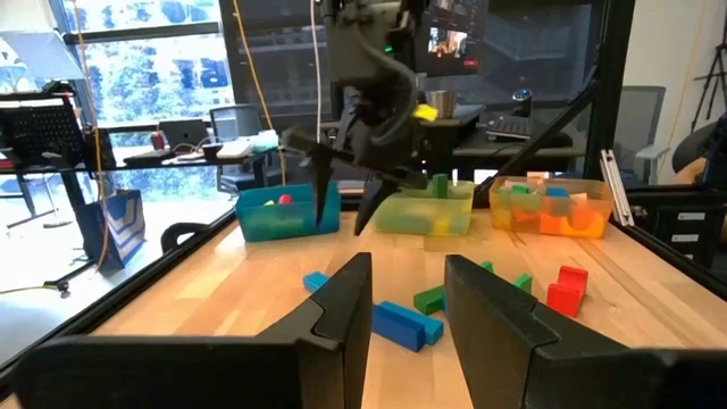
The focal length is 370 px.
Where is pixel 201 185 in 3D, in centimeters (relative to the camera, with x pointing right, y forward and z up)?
(-147.8, 328.0, 20.5)

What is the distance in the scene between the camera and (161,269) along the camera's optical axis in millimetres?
548

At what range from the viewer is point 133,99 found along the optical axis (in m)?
3.277

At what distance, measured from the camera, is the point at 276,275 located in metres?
0.527

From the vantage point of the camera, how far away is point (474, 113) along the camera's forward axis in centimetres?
117.3

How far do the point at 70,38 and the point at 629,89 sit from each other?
4358 mm

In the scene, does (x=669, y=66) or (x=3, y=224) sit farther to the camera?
(x=3, y=224)

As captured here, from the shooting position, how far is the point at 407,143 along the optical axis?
37.4 cm

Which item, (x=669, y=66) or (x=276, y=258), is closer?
(x=276, y=258)

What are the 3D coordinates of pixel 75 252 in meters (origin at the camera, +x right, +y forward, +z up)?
(-2.307, 2.881, -0.349)

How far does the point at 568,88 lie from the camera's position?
297.5 cm

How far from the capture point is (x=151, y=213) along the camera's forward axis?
3.194m

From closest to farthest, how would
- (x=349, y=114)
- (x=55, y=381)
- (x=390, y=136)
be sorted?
1. (x=55, y=381)
2. (x=390, y=136)
3. (x=349, y=114)

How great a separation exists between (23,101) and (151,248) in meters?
1.317

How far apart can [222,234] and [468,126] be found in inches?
31.36

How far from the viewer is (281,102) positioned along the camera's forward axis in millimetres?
3214

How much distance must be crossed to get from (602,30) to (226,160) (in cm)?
181.6

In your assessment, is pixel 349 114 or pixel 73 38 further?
pixel 73 38

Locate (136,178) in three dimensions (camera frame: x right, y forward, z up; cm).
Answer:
(-207.4, 329.3, 26.8)

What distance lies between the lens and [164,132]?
8.076ft

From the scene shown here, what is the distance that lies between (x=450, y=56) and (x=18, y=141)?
7.706 feet

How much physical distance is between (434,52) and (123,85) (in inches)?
125.18

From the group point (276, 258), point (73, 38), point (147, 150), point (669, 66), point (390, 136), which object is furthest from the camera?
point (73, 38)
